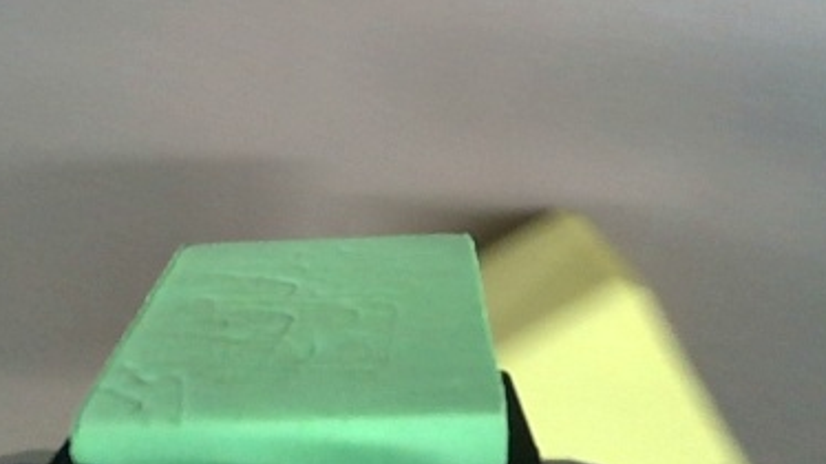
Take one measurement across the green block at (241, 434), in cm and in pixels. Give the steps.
True size ≈ 5.7 cm
Edges: (73, 434), (504, 434)
Size in pixels = 504 - 73 = 431 px
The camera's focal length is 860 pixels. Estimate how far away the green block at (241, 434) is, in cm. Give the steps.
Distance from the camera = focal length · true size / size in pixels = 860 · 5.7 / 431 = 11.4 cm
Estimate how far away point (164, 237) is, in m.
0.26
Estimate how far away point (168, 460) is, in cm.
11.3
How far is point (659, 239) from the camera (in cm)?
25.8
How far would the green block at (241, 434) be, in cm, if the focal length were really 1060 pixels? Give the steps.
Distance from the camera = focal length · true size / size in pixels = 1060 · 5.7 / 431 = 14.0 cm
